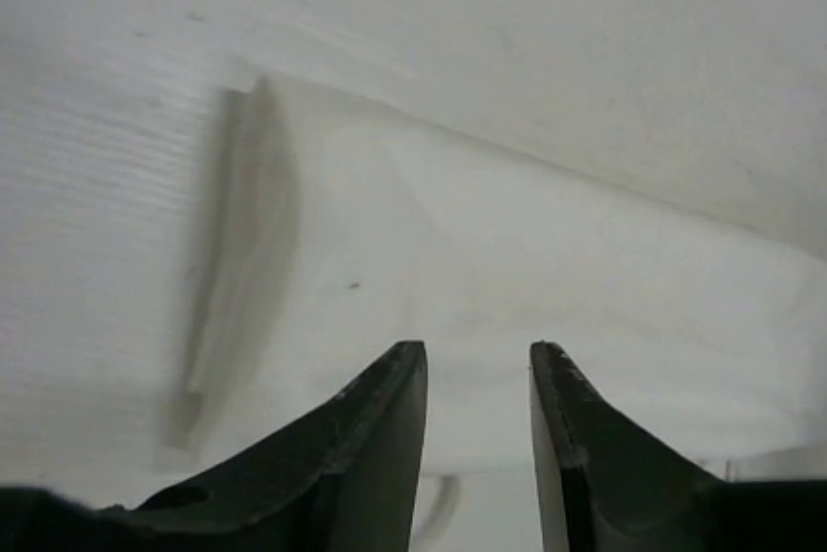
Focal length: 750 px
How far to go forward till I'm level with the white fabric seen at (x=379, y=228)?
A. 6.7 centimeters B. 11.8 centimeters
A

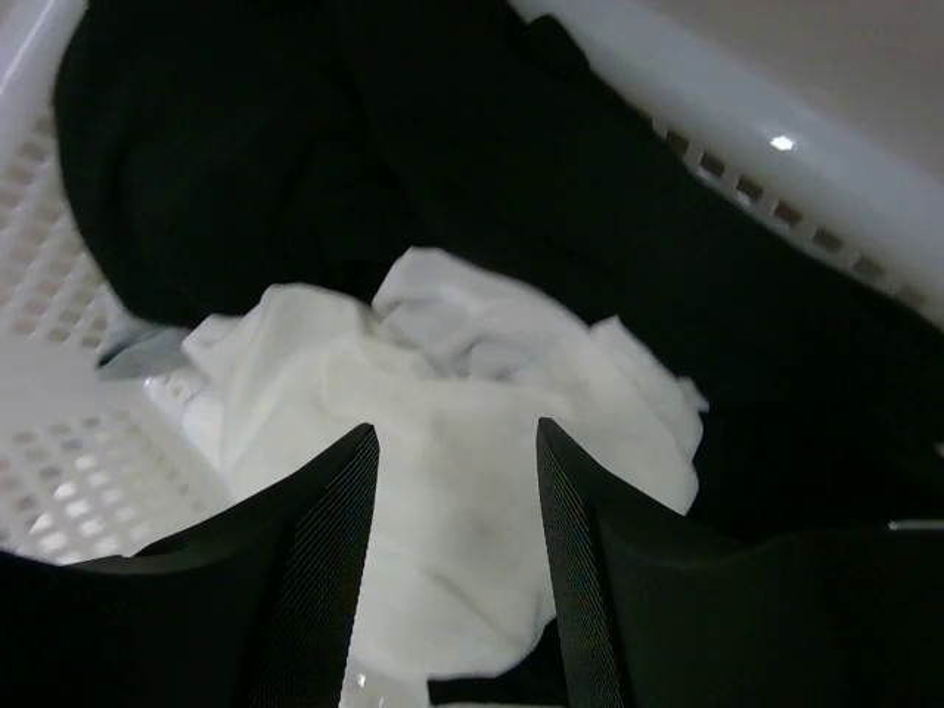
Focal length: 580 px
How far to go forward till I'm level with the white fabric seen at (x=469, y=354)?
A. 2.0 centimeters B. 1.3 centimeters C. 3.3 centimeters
C

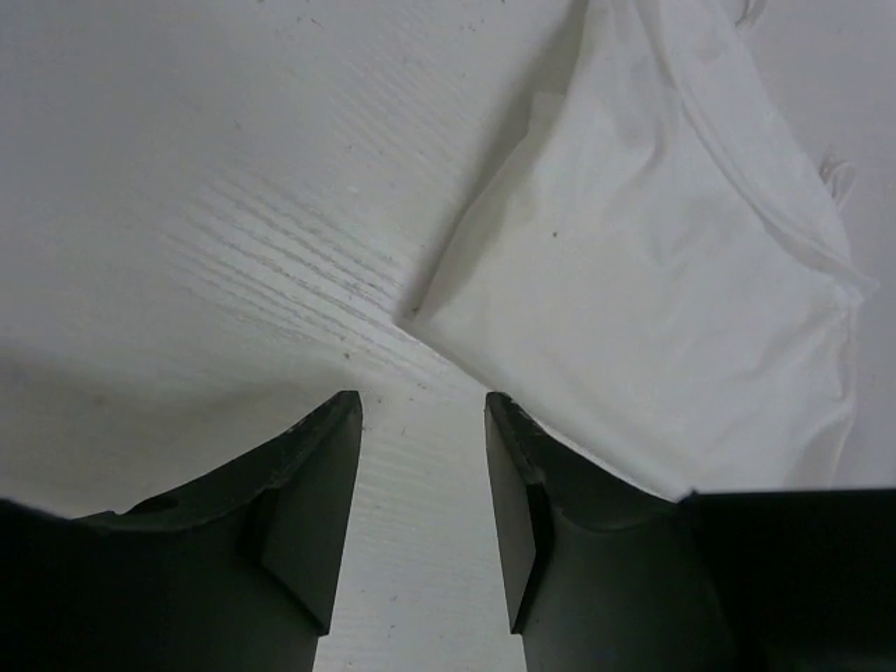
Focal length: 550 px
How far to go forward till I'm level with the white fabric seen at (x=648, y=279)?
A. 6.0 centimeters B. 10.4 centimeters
B

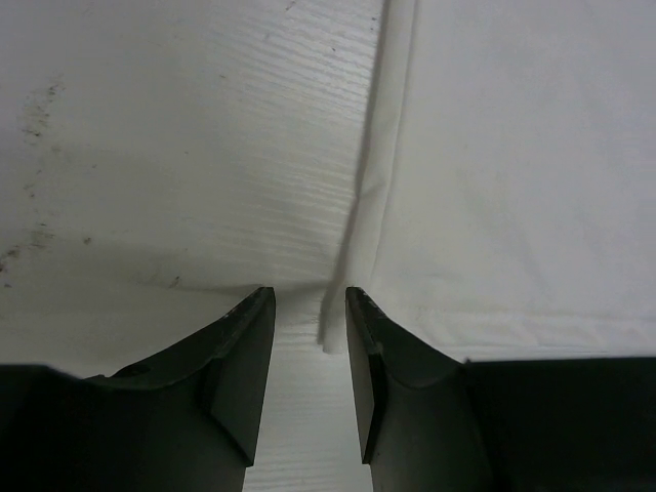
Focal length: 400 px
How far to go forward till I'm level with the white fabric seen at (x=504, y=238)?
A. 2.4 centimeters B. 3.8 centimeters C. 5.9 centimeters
B

